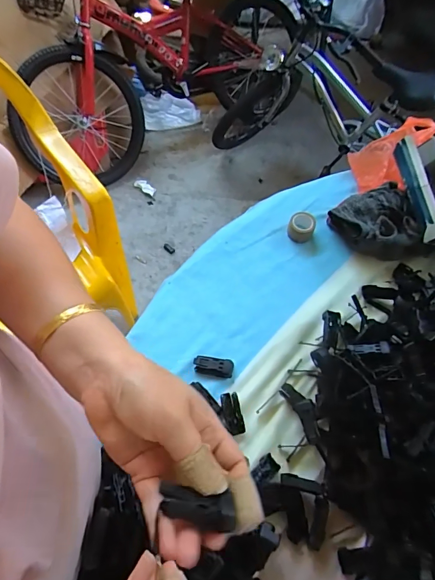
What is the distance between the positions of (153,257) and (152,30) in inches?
39.73

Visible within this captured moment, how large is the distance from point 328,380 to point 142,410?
0.278 m

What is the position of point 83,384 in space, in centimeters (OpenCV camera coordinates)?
(-8.6, 6.1, 25.3)

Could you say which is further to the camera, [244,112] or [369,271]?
[244,112]

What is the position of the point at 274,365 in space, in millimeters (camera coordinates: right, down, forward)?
(70, 94, 488)

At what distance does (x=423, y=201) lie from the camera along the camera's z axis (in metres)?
0.490

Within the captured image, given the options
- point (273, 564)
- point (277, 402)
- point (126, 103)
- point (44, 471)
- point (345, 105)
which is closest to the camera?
point (44, 471)

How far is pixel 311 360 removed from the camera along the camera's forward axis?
491mm

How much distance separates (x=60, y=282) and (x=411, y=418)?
0.350m

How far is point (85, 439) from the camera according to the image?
0.363m

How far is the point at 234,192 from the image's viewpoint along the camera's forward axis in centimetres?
171.7

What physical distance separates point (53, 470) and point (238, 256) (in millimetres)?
370

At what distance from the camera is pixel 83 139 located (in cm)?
159.2

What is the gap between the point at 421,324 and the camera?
474 millimetres

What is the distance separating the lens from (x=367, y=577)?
0.392 m

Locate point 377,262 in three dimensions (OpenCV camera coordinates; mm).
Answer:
(232, -39, 567)

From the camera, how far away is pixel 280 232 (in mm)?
582

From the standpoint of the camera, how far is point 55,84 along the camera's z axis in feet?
4.908

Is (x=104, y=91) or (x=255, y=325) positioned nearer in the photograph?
(x=255, y=325)

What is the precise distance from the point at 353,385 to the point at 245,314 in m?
0.161

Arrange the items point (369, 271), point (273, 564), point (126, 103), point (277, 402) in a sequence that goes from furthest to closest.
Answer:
point (126, 103)
point (369, 271)
point (277, 402)
point (273, 564)

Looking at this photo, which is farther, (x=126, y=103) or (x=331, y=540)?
(x=126, y=103)

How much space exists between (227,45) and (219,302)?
5.818 ft
